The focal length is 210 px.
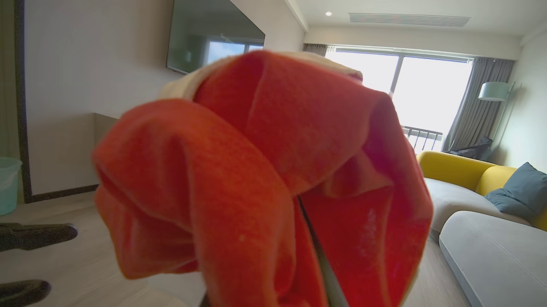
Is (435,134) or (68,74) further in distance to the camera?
(435,134)

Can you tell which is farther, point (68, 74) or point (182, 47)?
point (182, 47)

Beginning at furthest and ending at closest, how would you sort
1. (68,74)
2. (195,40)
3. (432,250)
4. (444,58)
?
1. (444,58)
2. (195,40)
3. (432,250)
4. (68,74)

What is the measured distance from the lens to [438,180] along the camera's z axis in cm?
220.3

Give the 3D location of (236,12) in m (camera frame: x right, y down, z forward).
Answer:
(-0.344, -1.345, 2.002)

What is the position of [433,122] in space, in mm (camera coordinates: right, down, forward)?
(2339, -445, 3057)

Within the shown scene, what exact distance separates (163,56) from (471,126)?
11.888ft

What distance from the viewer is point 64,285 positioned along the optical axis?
2.189 ft

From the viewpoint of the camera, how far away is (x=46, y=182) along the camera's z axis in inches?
44.25

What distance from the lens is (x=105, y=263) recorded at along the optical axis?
796 mm

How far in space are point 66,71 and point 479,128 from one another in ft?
13.456

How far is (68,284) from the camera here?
675mm

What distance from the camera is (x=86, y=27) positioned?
108.8cm

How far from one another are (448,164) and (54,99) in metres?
3.214

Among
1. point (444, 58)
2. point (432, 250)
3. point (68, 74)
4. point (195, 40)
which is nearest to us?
point (68, 74)

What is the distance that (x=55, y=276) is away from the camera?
69.0 centimetres

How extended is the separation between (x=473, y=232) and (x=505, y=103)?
2621 mm

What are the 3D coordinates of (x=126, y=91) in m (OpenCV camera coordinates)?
(-0.955, -0.405, 1.363)

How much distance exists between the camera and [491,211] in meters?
1.290

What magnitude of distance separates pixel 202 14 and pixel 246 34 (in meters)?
0.599

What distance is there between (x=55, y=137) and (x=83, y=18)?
2.157ft

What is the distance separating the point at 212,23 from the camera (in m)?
1.780

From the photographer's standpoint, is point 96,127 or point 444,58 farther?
point 444,58
